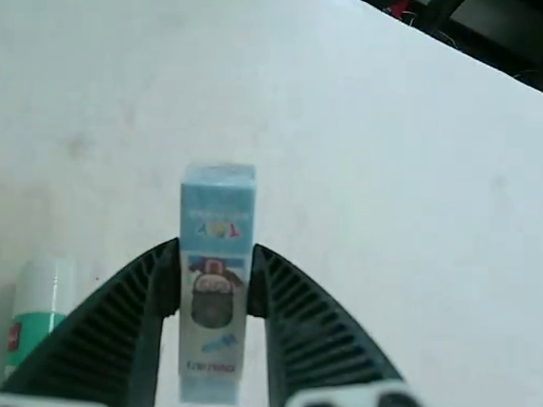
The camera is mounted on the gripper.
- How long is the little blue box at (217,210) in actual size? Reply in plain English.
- That's around 0.070 m.
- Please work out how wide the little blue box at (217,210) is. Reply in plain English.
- Looks like 0.018 m.
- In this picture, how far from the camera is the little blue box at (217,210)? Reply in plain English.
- About 0.123 m.
